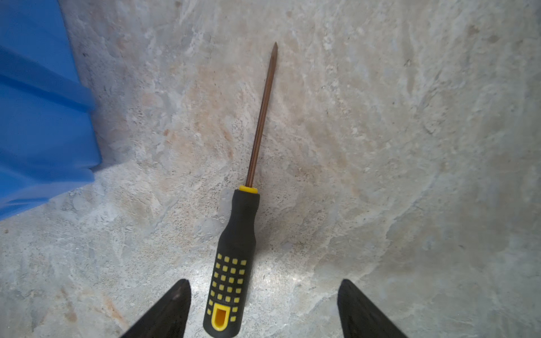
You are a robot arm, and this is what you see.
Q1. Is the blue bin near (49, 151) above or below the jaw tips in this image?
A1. Above

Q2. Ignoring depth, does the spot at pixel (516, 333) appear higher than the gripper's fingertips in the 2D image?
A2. No

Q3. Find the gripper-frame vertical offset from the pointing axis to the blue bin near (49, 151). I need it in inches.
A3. 1.8 inches up

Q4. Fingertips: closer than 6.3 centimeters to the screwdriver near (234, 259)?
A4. Yes

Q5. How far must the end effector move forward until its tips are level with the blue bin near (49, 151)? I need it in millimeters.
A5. 48 millimeters

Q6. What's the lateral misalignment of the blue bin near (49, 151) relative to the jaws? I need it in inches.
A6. 5.3 inches to the left

